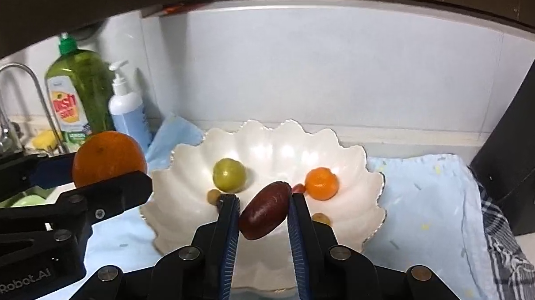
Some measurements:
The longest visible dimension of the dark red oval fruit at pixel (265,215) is 2.9 centimeters.
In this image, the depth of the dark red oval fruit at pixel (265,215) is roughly 10.8 centimeters.
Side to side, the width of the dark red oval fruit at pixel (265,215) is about 1.6 centimeters.
